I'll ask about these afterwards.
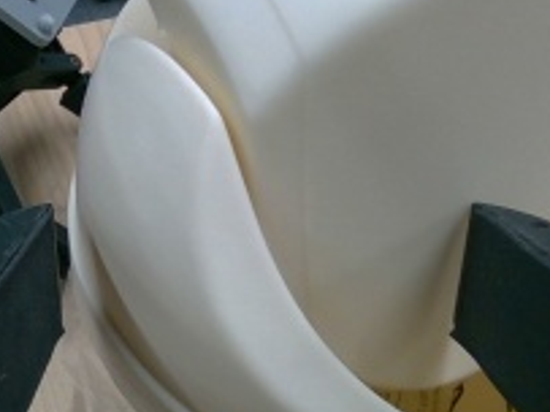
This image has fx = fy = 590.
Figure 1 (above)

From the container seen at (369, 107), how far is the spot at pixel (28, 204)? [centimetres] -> ~24 cm
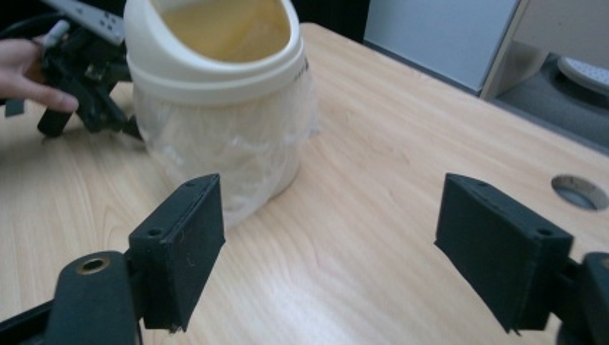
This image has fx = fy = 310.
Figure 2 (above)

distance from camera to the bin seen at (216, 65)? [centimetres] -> ~20 cm
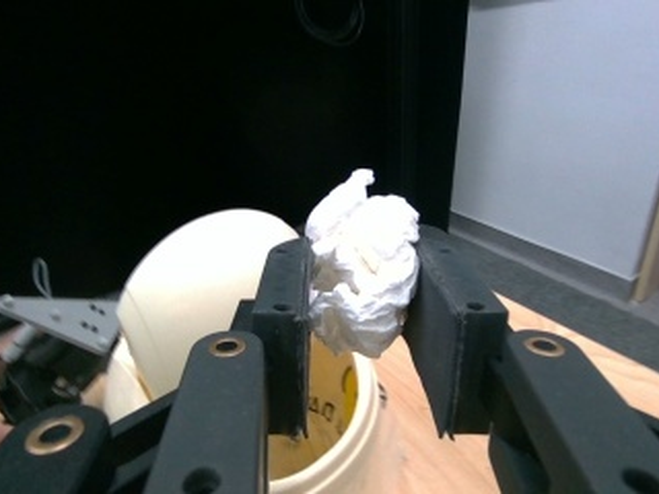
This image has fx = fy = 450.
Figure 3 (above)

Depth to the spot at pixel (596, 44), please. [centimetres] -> ~129 cm
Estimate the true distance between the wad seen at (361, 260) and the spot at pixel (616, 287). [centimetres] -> ~167 cm
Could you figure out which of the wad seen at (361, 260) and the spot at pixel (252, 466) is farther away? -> The wad seen at (361, 260)
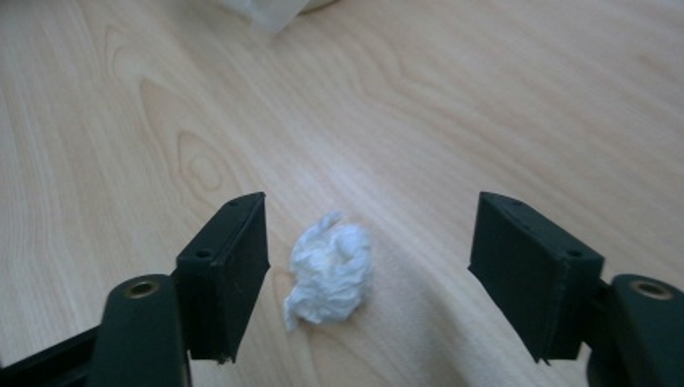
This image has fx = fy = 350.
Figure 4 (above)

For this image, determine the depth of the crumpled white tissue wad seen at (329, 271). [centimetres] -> ~14 cm
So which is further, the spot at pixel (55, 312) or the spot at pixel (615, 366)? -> The spot at pixel (55, 312)
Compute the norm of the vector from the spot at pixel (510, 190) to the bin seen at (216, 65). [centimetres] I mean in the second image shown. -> ~31 cm
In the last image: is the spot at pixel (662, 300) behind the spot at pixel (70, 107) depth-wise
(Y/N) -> N
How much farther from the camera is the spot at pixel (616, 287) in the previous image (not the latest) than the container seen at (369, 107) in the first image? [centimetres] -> 138 cm
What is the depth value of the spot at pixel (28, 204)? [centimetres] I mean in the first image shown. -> ~29 cm
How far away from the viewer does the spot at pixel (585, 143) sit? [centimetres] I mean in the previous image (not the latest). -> ~140 cm
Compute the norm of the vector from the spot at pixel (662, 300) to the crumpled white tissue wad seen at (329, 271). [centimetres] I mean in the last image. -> ~10 cm
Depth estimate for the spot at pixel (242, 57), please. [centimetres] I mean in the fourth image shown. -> ~22 cm
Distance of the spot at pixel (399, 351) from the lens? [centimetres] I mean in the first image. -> ~10 cm
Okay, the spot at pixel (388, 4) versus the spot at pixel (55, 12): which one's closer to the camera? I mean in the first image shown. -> The spot at pixel (388, 4)
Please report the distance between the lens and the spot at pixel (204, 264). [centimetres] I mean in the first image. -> ~8 cm
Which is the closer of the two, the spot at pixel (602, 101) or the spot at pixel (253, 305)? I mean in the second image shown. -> The spot at pixel (253, 305)
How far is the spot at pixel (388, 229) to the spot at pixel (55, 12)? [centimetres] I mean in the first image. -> ~16 cm
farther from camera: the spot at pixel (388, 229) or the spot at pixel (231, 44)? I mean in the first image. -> The spot at pixel (388, 229)
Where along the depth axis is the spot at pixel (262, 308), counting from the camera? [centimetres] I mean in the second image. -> ~23 cm
